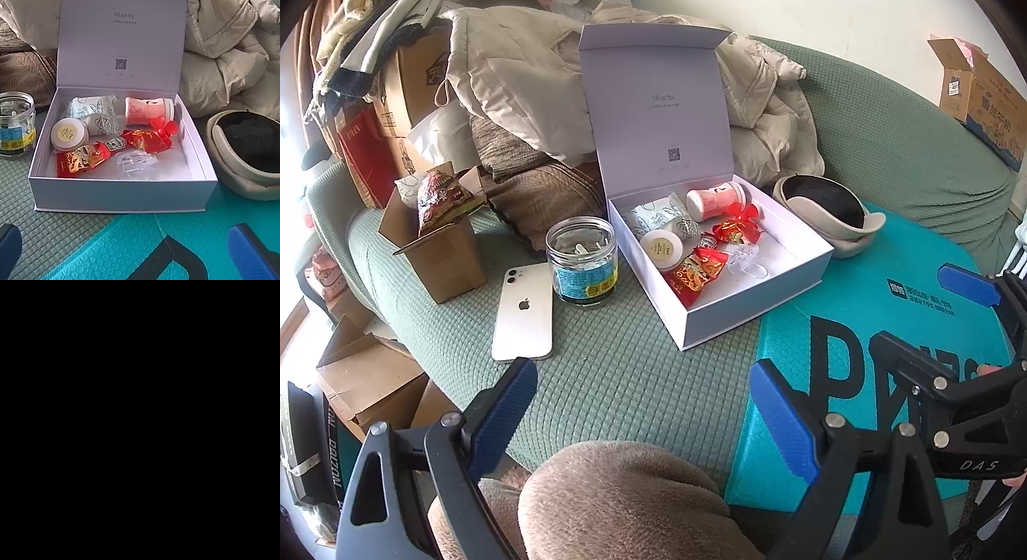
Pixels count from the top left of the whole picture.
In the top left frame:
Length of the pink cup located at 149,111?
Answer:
Around 84 mm
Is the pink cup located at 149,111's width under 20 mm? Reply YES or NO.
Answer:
NO
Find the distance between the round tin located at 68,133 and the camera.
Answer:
Around 358 mm
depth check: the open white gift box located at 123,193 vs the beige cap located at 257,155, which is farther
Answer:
The beige cap
